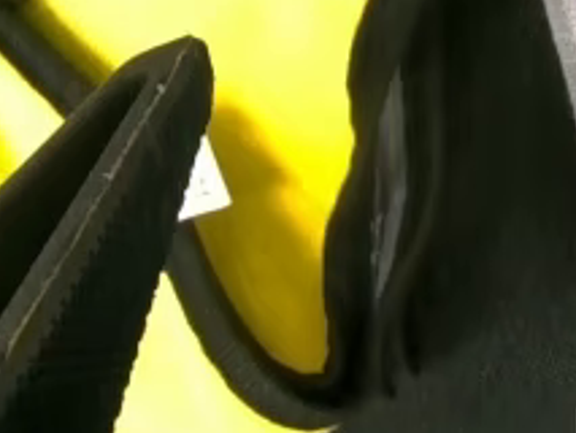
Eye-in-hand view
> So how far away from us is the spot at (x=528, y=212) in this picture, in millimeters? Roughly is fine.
212 mm
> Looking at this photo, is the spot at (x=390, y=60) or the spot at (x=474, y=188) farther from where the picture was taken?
The spot at (x=474, y=188)
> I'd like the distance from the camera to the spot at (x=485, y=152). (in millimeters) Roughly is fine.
211 mm
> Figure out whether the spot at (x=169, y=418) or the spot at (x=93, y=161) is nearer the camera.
The spot at (x=93, y=161)
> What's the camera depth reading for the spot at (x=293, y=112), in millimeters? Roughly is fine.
193 mm
